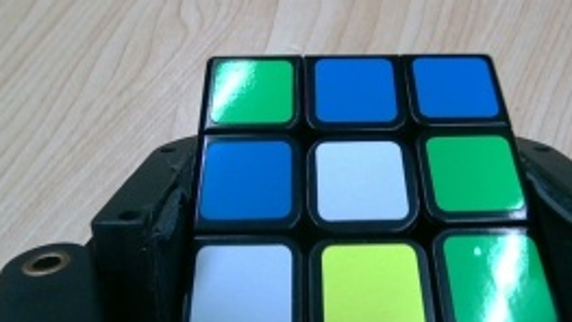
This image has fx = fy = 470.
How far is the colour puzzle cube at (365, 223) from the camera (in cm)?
8.3
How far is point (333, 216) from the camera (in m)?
0.084
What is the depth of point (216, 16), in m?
0.183
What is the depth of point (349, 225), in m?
0.083
